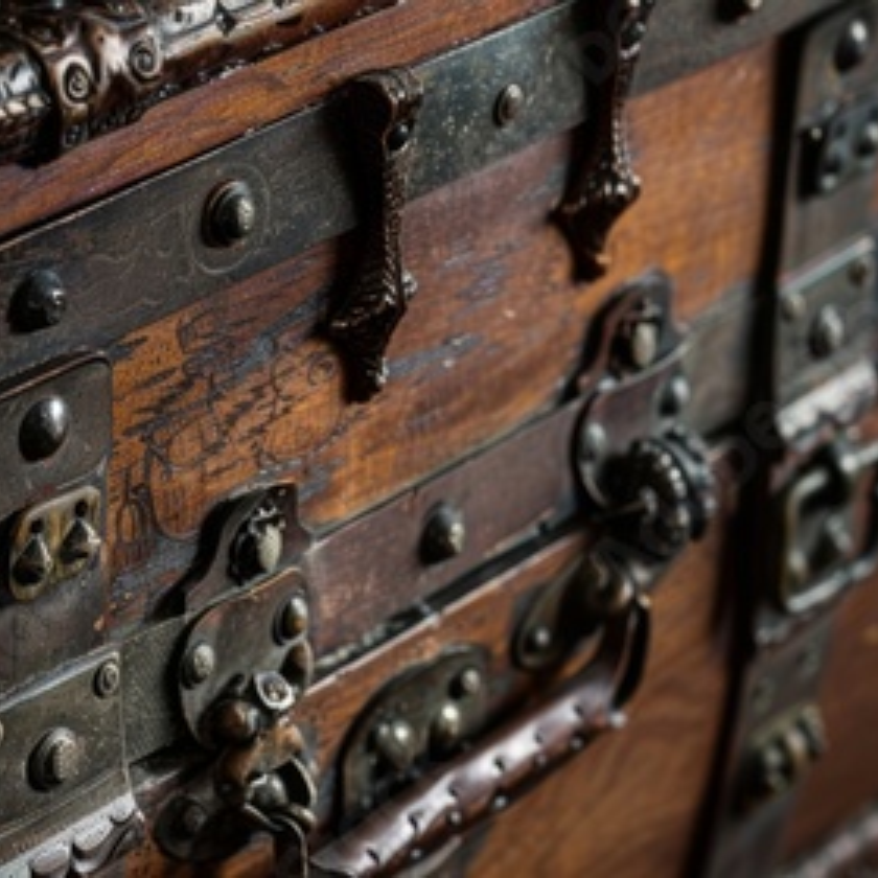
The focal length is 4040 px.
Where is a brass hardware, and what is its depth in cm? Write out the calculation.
Position in the image: (384, 227)
Opposite edges: (362, 399), (390, 70)
Span in the image = √((390 - 362)² + (399 - 70)²) = 330 px
Physical span ≈ 8.8 cm
Depth = focal length · physical span / span in the image = 4040 · 8.8 / 330 = 107.7 cm
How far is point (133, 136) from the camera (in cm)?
100.8
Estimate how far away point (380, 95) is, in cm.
104.9
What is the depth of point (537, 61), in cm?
111.6
